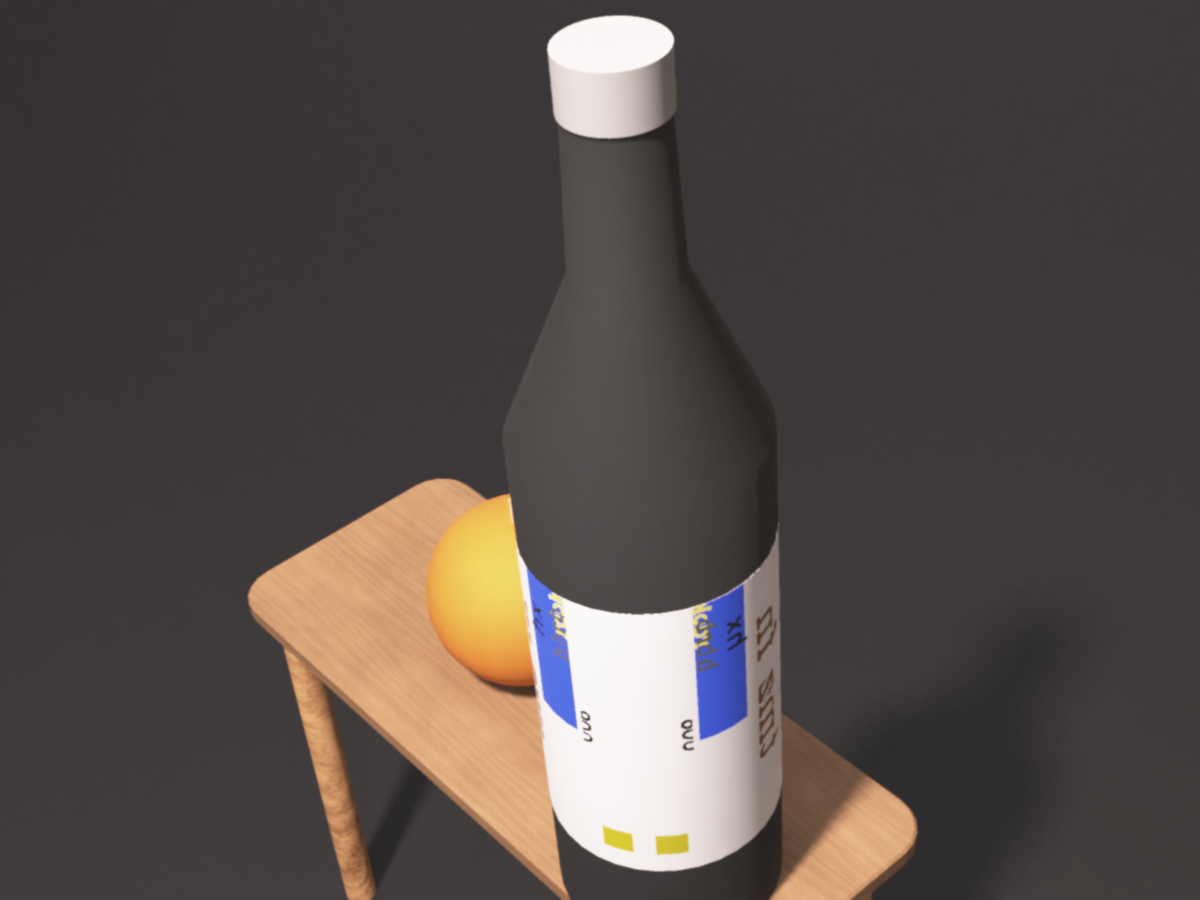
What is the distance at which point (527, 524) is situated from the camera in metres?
0.49

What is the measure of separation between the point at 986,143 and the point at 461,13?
499 mm

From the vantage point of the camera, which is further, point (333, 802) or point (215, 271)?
point (215, 271)

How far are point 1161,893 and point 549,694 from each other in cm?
39.8

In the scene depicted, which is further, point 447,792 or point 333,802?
point 333,802

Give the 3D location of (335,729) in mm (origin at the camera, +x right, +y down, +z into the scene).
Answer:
(-112, 119, 765)

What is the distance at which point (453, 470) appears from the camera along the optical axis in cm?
107.6

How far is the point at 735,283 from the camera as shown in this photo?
1.21m

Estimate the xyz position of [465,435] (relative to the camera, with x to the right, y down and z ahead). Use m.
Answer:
(-0.082, -0.009, 1.102)

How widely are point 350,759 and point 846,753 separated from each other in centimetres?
24.6

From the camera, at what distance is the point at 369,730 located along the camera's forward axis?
916 millimetres

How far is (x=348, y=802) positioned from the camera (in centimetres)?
79.1

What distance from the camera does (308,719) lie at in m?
0.76

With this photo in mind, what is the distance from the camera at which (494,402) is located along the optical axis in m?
1.13

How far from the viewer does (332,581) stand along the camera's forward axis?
0.74 meters

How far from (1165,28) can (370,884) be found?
1.00 m

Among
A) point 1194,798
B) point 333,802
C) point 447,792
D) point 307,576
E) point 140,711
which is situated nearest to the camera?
point 447,792
